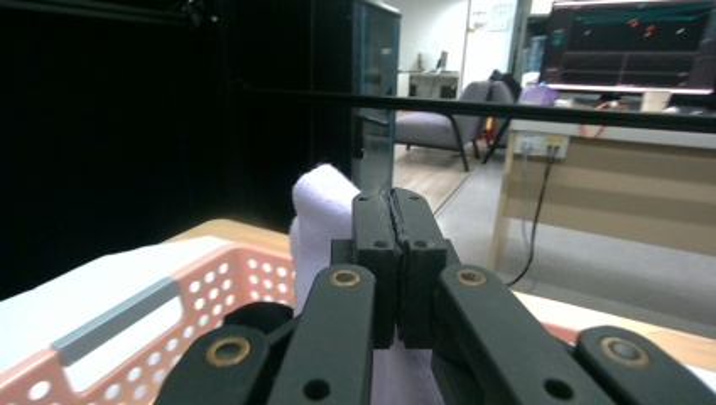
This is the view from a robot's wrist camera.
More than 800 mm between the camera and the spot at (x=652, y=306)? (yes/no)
yes
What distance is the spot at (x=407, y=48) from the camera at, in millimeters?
4485 mm
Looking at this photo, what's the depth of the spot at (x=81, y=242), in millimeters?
1059 mm
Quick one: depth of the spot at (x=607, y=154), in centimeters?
121.7 cm
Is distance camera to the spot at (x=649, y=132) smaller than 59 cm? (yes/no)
no
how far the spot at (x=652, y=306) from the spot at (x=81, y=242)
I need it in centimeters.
204.1 cm
